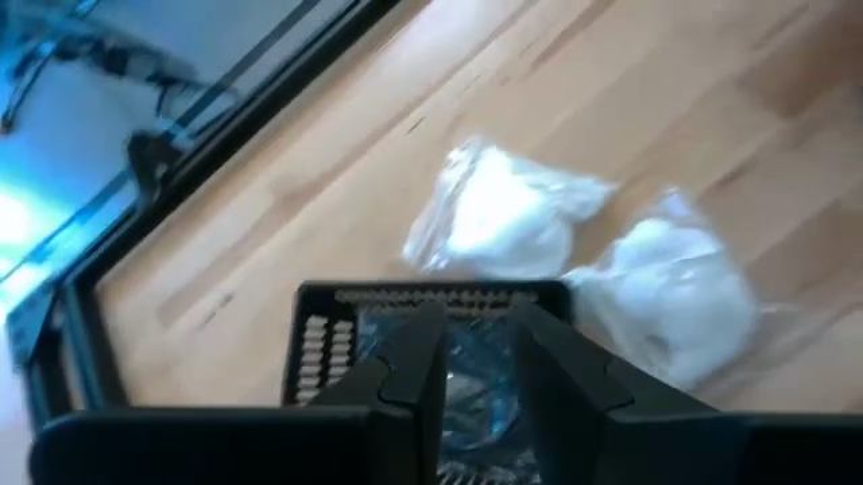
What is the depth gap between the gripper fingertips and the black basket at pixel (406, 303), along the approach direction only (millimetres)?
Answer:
122 millimetres
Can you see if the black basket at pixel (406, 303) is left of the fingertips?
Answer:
yes
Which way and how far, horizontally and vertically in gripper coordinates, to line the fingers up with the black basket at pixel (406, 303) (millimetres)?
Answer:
left 26 millimetres, down 58 millimetres
